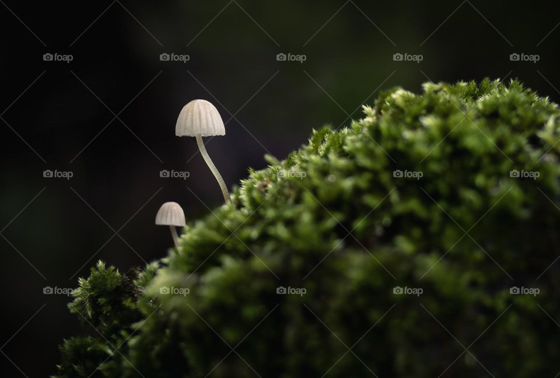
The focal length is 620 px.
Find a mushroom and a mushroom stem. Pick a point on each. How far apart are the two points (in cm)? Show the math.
Mushroom: pixel (199, 128), depth ≈ 11.4 cm
Mushroom stem: pixel (213, 168), depth ≈ 10.9 cm
Offset in the image plane ≈ 0.8 cm
Depth offset = 11.4 - 10.9 = 0.5 cm
Distance = sqrt(offset in the image plane^2 + depth offset^2) = sqrt(0.8^2 + 0.5^2) = 0.9 cm
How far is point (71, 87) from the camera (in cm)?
14.8
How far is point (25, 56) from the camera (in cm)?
14.2
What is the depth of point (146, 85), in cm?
15.4
